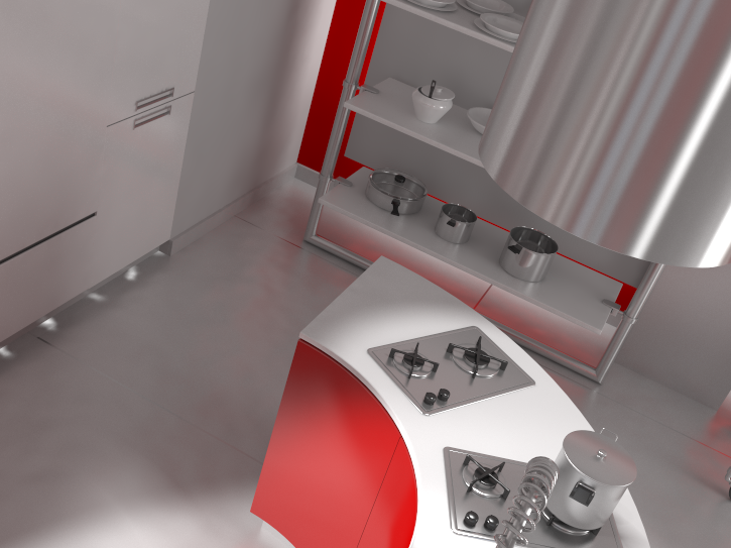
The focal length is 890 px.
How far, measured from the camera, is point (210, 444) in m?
3.38

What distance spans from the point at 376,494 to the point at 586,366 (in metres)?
2.17

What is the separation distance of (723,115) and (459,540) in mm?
1109

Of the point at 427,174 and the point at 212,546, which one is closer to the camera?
the point at 212,546

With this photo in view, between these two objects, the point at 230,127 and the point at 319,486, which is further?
the point at 230,127

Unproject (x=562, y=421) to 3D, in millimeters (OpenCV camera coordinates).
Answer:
(572, 429, 2605)

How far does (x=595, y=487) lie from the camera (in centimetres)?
212

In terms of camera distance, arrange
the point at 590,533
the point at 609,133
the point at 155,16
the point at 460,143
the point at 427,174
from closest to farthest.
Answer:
the point at 609,133
the point at 590,533
the point at 155,16
the point at 460,143
the point at 427,174

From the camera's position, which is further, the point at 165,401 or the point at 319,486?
the point at 165,401

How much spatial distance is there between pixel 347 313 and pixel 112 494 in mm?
1078

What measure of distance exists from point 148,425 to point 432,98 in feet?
6.27

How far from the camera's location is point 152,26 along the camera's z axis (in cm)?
342

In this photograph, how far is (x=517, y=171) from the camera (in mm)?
1891

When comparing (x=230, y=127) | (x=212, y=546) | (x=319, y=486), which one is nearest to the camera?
(x=319, y=486)

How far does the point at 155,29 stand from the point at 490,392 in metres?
1.93

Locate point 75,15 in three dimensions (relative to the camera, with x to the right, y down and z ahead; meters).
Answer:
(-0.97, -0.86, 2.99)

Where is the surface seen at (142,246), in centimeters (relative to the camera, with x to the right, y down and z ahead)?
(-103, -13, 410)

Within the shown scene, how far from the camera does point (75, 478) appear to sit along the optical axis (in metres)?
3.07

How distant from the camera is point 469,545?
2.10 metres

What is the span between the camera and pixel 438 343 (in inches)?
109

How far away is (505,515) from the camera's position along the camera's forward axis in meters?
2.21

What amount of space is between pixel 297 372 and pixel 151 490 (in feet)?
2.73

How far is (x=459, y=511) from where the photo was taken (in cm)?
218
